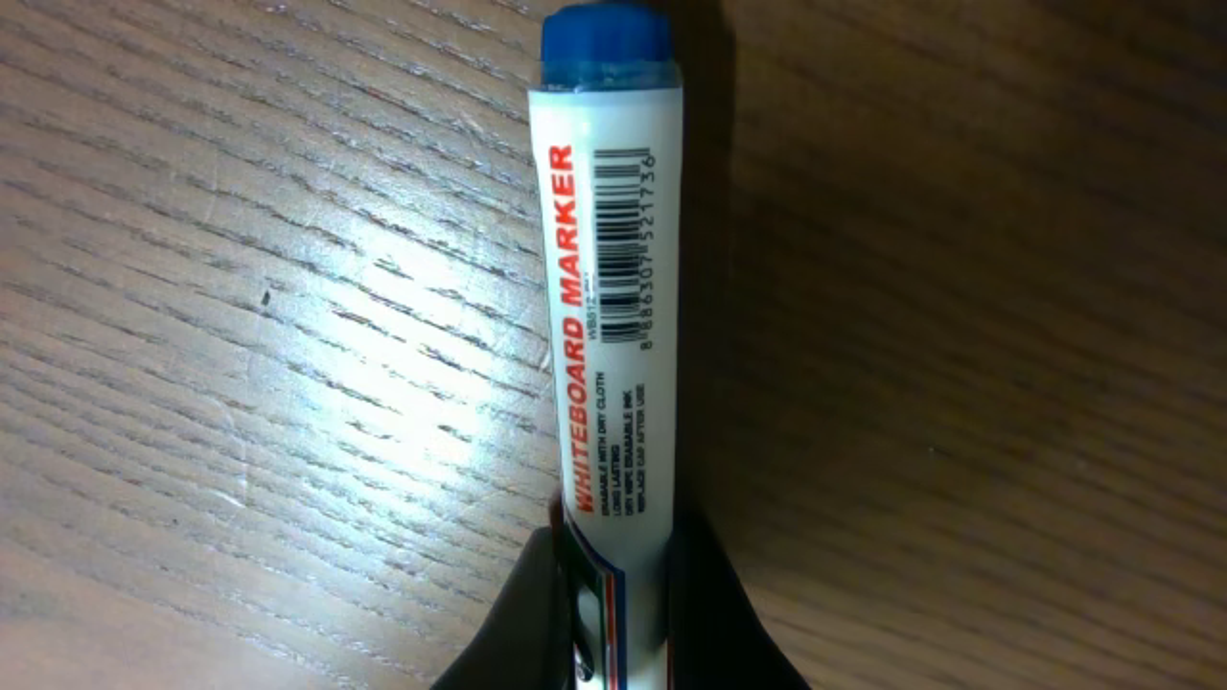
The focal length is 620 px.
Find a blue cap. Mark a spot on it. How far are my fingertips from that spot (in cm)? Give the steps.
Where the fingertips would meet: at (606, 570), depth ≈ 9.5 cm
Blue cap: at (610, 31), depth ≈ 6.0 cm
Forward = object depth - fingertip depth = 6.0 - 9.5 = -3.5 cm
Right of the fingertips ≈ 0.0 cm
Down from the fingertips ≈ -6.5 cm
Distance = √(forward² + right² + down²) = √((-3.5)² + 0.0² + (-6.5)²) = 7.4 cm
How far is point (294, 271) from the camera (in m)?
0.087
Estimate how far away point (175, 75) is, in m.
0.078
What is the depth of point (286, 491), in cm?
10.4
